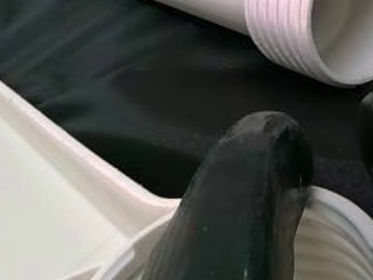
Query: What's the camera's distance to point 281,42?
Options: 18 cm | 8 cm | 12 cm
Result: 18 cm
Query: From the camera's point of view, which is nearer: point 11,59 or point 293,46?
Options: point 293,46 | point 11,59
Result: point 293,46
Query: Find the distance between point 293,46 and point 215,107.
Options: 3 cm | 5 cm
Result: 5 cm
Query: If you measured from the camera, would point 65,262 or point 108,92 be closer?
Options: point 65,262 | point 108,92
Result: point 65,262
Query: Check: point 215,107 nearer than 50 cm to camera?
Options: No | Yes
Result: Yes
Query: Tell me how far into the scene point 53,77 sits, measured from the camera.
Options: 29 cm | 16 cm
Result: 29 cm
